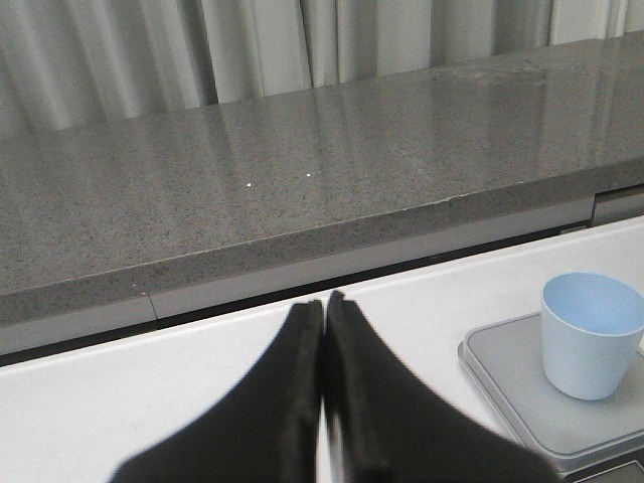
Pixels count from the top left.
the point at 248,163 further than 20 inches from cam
Yes
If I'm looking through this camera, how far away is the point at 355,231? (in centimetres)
59.0 centimetres
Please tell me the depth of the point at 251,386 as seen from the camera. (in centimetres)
8.0 centimetres
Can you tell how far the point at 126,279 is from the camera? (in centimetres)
55.2 centimetres
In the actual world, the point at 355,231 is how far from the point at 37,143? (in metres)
0.764 metres
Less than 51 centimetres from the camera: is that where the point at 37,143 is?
No
